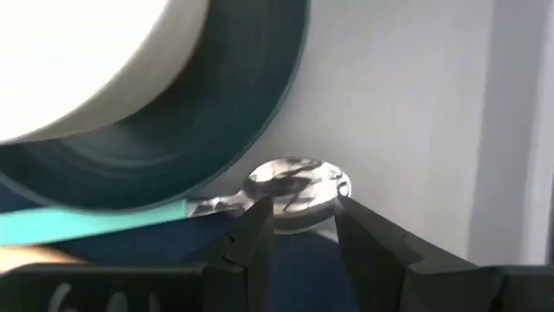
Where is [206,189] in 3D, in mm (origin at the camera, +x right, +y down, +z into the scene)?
(-40, 18, 157)

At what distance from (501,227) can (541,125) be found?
4.9 cm

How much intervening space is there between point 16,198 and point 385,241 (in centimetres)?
19.9

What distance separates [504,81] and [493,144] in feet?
0.10

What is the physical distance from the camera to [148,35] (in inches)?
3.26

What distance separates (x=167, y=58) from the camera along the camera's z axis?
10.6cm

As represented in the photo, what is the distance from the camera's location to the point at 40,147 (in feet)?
0.49

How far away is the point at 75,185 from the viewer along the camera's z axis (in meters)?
0.14

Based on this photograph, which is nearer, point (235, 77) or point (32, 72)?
point (32, 72)

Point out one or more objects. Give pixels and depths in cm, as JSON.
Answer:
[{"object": "spoon", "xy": [294, 189], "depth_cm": 14.1}]

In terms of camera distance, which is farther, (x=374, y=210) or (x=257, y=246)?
(x=374, y=210)

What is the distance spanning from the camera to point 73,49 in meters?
0.08

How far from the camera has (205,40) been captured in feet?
0.52

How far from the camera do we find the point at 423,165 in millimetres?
146

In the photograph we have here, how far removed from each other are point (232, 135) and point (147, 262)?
8.5 centimetres

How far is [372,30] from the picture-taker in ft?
0.50

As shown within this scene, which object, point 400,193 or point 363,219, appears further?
point 400,193

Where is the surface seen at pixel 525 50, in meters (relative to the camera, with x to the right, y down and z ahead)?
(0.116, -0.050, 0.131)
